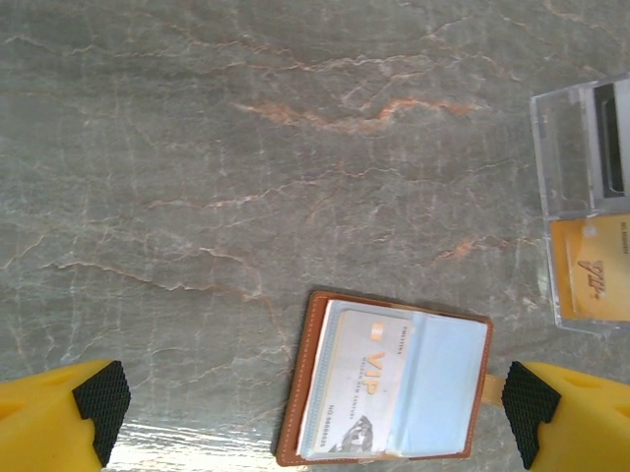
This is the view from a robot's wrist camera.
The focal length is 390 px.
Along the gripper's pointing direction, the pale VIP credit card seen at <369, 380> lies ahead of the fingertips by 109 millimeters.
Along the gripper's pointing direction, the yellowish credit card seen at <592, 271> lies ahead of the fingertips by 199 millimeters.
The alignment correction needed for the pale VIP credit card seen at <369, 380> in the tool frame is 34 millimeters to the right and 113 millimeters down.
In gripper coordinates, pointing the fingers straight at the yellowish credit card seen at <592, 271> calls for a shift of 222 millimeters to the right and 87 millimeters down.
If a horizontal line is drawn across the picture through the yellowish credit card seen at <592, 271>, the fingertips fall below it.
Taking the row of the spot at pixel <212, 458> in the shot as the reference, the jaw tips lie above it.
